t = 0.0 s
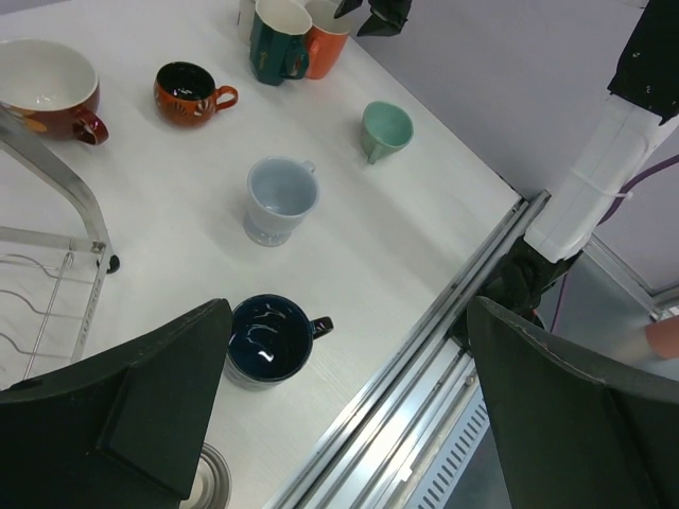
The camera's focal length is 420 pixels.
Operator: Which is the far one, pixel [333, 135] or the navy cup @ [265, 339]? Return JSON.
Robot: {"value": "pixel [333, 135]"}
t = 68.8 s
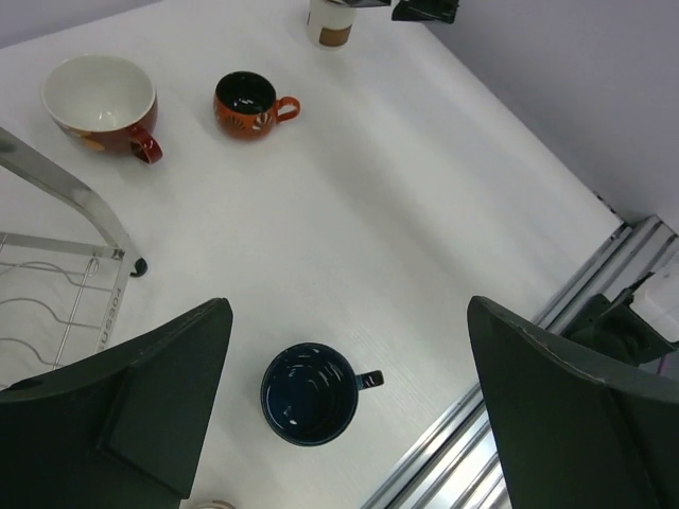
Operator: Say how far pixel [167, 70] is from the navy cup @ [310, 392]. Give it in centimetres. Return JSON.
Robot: {"value_cm": 47.8}
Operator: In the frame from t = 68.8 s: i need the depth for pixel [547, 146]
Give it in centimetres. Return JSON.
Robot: {"value_cm": 71.6}
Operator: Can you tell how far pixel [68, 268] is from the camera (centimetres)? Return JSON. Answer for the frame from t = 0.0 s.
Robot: {"value_cm": 45.2}
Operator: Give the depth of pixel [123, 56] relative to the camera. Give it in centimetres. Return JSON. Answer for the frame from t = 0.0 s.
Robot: {"value_cm": 60.5}
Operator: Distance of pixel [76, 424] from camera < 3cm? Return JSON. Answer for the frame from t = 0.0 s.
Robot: {"value": false}
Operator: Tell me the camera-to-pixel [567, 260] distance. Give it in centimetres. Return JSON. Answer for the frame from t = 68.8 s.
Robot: {"value_cm": 60.3}
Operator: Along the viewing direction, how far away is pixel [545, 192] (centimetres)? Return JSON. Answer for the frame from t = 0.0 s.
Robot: {"value_cm": 80.7}
